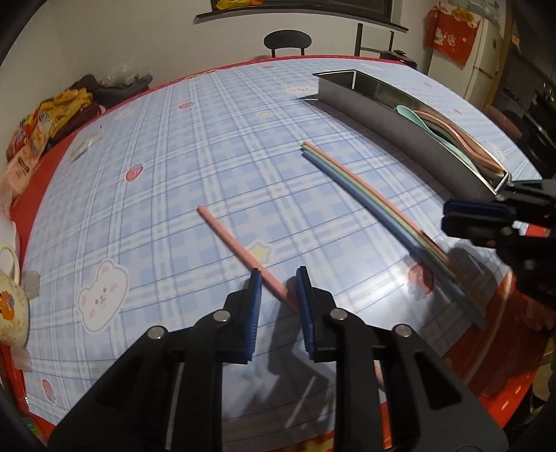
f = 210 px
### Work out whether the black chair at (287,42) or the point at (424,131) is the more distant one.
The black chair at (287,42)

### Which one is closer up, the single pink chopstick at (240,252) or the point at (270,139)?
The single pink chopstick at (240,252)

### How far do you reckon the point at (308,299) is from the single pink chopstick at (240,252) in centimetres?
6.8 cm

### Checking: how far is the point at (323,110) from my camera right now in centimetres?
25.6 cm

